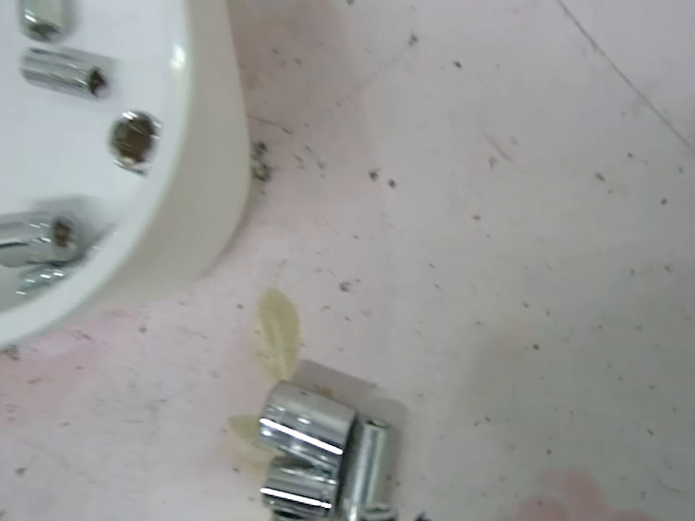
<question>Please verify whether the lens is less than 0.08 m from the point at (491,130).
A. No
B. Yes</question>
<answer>A. No</answer>
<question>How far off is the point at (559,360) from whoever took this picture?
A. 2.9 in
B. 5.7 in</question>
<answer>B. 5.7 in</answer>
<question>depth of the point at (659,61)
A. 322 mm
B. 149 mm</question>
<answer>B. 149 mm</answer>
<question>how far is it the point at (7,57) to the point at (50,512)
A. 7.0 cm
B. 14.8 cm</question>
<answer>B. 14.8 cm</answer>
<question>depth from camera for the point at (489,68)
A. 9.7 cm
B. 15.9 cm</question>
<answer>B. 15.9 cm</answer>
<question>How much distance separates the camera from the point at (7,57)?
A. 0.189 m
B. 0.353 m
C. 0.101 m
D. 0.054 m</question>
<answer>A. 0.189 m</answer>
